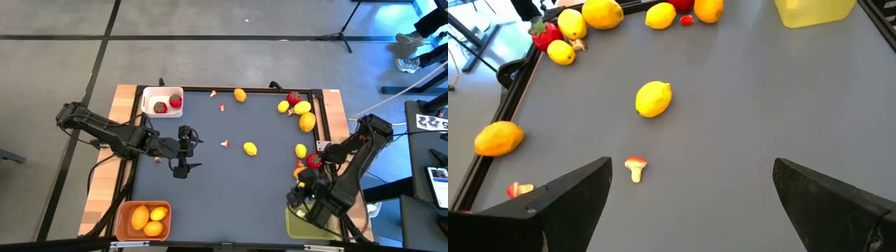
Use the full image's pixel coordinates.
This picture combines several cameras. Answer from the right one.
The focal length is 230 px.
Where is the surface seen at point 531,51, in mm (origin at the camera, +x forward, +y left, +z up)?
(556, 353, 189)

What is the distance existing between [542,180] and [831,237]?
0.415 m

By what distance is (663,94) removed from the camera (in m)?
0.370

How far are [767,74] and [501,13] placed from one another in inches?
141.73

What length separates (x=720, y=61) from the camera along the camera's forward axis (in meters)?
0.434

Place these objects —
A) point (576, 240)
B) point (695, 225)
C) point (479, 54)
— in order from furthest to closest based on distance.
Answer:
1. point (479, 54)
2. point (695, 225)
3. point (576, 240)

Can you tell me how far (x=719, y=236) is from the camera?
0.927 ft

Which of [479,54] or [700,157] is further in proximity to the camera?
[479,54]

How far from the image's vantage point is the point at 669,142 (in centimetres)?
36.6

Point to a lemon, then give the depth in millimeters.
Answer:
[653,98], 365 millimeters

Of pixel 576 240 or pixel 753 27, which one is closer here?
pixel 576 240

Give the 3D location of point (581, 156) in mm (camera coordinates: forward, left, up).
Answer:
(388, 159, -48)

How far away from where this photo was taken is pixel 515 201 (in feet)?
0.209

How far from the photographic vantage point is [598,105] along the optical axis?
17.33 inches

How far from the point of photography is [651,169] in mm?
349

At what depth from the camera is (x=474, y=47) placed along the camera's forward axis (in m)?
2.439

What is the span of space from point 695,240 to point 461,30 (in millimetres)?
3209

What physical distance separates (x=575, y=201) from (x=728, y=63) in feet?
1.331
